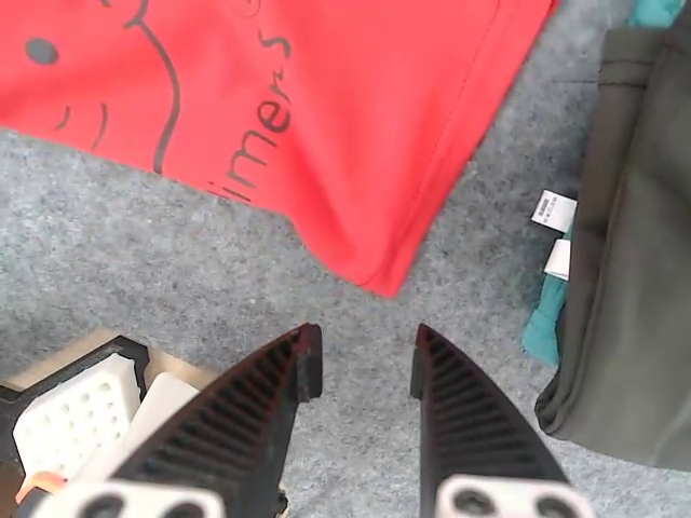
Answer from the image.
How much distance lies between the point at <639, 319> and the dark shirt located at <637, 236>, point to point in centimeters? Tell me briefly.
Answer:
Around 2.7 cm, point to point.
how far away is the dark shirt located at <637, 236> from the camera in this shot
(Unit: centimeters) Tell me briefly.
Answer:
Roughly 15.9 cm.
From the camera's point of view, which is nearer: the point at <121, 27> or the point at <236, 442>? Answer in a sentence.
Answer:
It looks like the point at <236, 442> is nearer.
